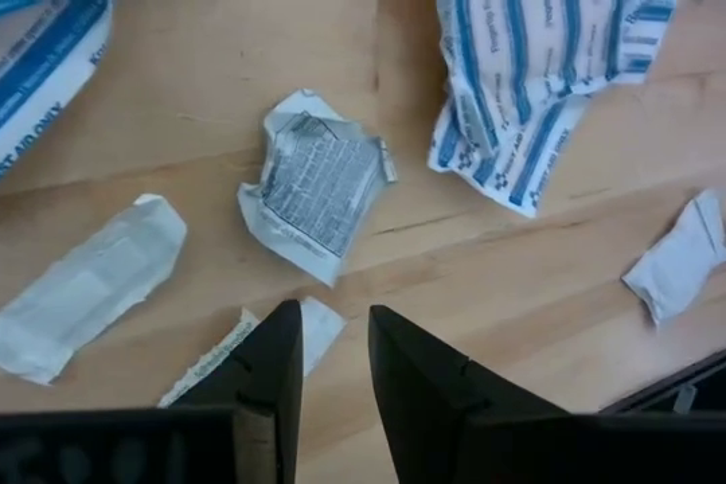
Guess how far the crumpled grey packet is from the lens. (in meters) No need to be exact.
~0.12 metres
Are the gripper and the crumpled grey packet aligned to within 0.02 metres? True or false?
False
